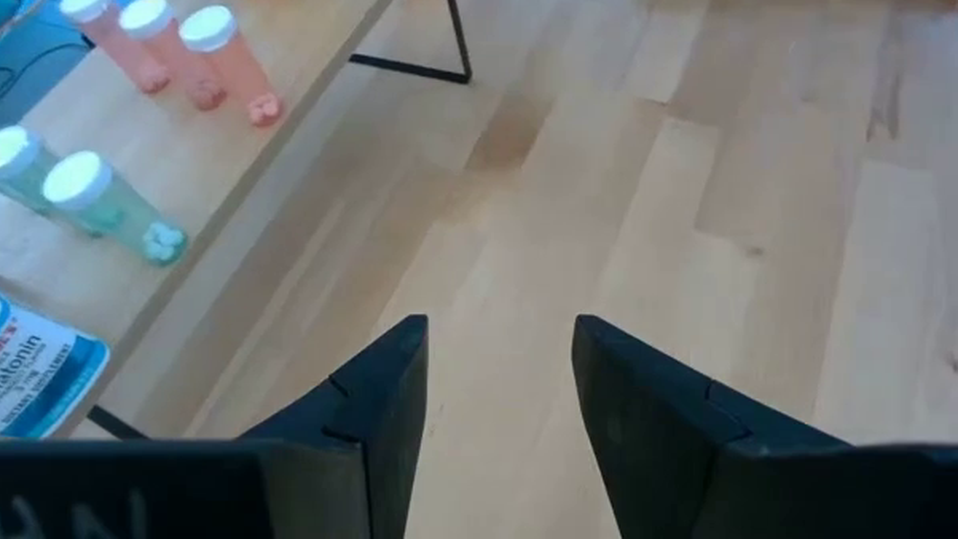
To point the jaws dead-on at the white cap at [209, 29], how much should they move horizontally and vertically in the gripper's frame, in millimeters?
The gripper should go 128 millimeters left and 74 millimeters up.

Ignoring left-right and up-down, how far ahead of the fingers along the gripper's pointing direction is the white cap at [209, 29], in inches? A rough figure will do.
I'd say 7 inches.

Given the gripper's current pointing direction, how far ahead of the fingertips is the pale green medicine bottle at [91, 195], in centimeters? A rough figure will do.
About 11 centimeters along the axis.

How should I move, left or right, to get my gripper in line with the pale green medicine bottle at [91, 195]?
Going by the photo, left.

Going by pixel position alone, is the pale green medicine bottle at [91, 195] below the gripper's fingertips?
No.

